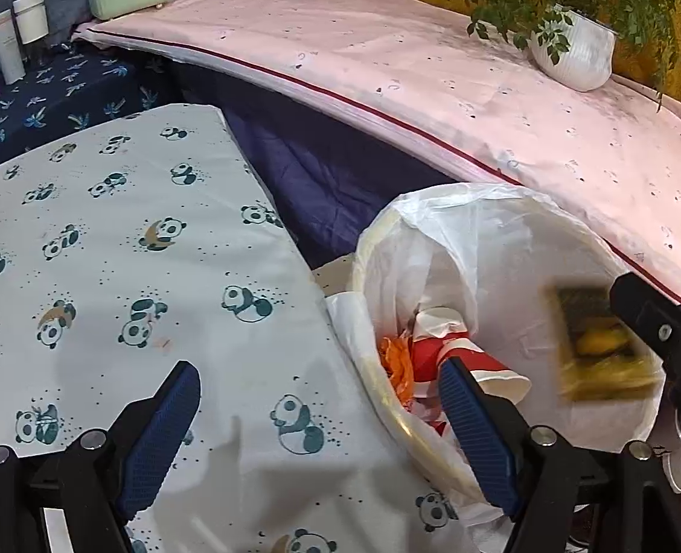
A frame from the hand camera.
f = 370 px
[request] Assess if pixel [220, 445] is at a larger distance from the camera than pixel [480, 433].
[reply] yes
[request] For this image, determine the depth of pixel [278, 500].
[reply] 6.0 inches
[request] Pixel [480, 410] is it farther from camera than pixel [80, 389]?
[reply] no
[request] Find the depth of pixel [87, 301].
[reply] 8.1 inches
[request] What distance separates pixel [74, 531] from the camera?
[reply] 1.6 inches
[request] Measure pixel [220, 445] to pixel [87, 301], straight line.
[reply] 5.3 inches
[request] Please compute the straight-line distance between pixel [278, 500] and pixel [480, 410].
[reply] 4.6 inches
